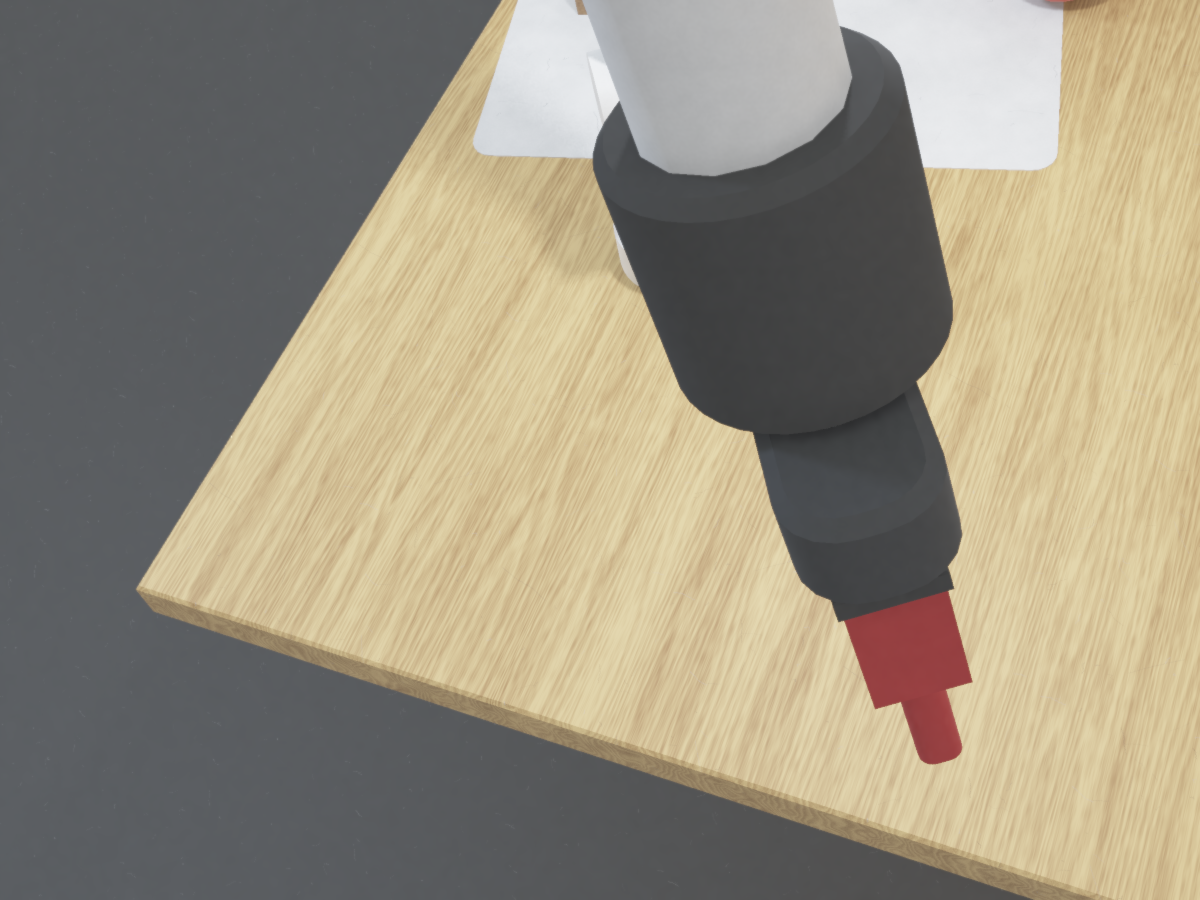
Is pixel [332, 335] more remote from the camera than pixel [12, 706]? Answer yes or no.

no

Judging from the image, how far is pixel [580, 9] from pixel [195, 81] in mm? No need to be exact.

1357 millimeters

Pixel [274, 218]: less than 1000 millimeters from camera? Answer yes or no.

no

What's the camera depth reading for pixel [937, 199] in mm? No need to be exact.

The camera is 917 millimeters from pixel [937, 199].

